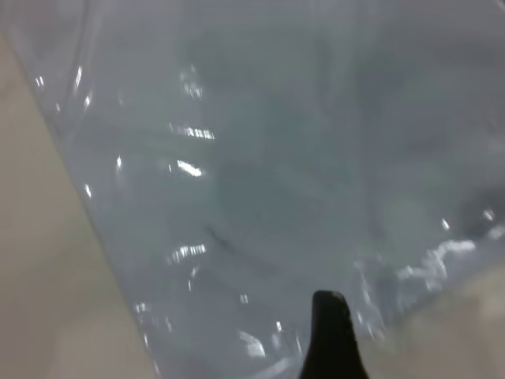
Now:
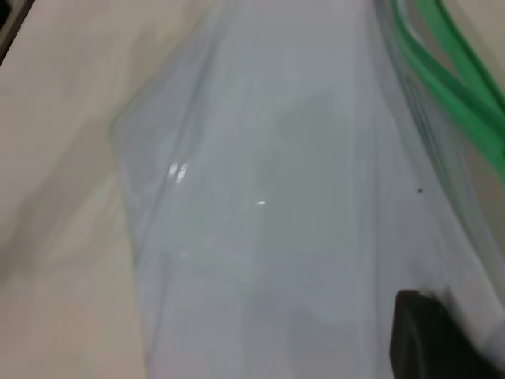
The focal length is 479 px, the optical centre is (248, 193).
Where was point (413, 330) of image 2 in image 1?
on the gripper
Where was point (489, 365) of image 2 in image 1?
on the gripper
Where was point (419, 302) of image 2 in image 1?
on the gripper
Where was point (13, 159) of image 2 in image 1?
out of view
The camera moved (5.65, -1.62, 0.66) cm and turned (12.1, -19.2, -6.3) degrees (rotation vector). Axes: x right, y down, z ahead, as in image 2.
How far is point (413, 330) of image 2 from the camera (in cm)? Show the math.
Same point in image 1: it moves with the camera, so can't triangulate
Depth ≈ 10.3 cm
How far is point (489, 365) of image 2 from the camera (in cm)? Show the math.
Same point in image 1: it moves with the camera, so can't triangulate
Depth ≈ 10.9 cm
